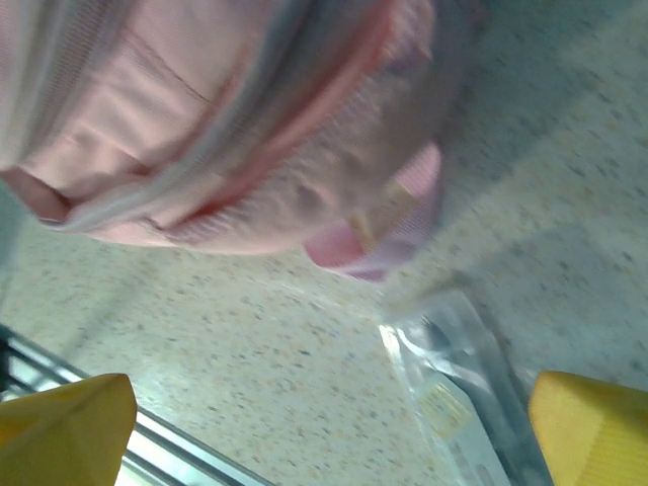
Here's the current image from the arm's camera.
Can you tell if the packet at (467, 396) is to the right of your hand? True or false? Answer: true
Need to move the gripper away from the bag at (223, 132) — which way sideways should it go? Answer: right
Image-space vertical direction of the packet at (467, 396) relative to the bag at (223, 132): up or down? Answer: down
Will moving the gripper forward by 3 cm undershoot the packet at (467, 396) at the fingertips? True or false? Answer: true
